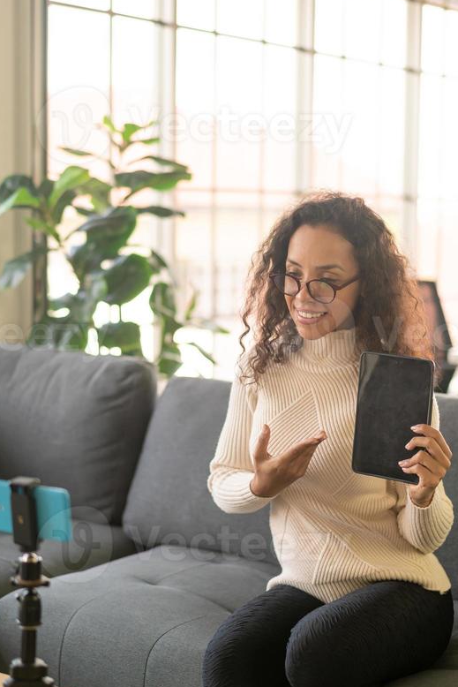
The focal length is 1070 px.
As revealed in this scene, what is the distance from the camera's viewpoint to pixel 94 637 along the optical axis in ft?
6.86

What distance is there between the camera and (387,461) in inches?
68.9

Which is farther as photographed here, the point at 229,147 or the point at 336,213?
the point at 229,147

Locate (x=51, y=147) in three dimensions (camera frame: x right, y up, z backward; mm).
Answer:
(-706, 781, -4288)

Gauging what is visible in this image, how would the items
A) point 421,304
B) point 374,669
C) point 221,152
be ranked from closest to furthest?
point 374,669
point 421,304
point 221,152

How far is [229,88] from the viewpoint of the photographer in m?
5.15

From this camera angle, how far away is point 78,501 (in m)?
2.83

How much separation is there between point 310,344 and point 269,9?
3745 millimetres

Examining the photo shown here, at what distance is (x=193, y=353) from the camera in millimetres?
5131

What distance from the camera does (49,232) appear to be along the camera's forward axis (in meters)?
3.73

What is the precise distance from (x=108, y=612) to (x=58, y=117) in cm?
261

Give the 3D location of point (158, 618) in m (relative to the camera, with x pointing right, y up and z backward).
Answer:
(-0.14, -0.53, -2.09)

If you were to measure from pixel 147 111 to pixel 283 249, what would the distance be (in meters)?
2.86

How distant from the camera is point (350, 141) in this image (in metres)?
6.11

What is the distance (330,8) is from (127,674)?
4575 millimetres

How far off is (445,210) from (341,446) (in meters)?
5.18

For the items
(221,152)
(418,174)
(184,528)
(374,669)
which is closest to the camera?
(374,669)

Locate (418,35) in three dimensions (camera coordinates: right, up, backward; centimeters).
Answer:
(114, 185, -648)

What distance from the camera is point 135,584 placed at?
2.31 m

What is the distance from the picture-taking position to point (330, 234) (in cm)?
194

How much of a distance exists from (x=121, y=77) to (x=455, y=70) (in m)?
3.00

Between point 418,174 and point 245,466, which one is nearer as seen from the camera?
point 245,466

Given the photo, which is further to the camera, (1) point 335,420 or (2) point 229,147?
(2) point 229,147
